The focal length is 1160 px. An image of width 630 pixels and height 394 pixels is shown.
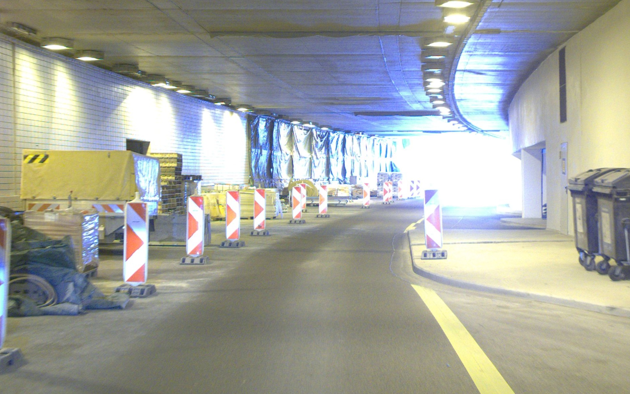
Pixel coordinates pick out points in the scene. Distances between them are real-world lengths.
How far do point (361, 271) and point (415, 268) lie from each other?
3.38 ft

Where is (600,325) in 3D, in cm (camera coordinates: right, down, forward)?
(299, 134, 1220)

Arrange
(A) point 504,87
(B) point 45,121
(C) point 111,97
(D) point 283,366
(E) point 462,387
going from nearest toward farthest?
(E) point 462,387 < (D) point 283,366 < (B) point 45,121 < (C) point 111,97 < (A) point 504,87

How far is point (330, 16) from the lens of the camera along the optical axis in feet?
70.1

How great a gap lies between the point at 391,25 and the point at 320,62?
7.57m

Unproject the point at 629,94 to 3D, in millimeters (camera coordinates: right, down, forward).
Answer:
(5370, -1742, 19872)

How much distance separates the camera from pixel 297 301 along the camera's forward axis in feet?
47.3

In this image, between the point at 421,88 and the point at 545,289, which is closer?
the point at 545,289

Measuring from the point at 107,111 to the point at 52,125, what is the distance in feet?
15.4

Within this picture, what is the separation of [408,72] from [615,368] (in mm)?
24173

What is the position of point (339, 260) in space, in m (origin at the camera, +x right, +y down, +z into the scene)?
(0.44, 1.14, 20.93)

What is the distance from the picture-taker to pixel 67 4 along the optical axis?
20.0 m

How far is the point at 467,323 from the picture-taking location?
40.3 ft

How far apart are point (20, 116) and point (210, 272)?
7.87 metres

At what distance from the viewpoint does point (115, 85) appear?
31583mm

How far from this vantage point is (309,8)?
66.6ft

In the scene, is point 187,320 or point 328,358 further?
point 187,320

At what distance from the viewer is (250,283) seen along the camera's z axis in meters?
16.5

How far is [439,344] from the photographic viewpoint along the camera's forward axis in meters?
10.8

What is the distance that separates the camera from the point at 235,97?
145 ft

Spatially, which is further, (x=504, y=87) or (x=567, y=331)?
(x=504, y=87)

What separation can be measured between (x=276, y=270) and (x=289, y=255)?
129 inches

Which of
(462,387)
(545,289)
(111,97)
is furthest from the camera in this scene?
(111,97)
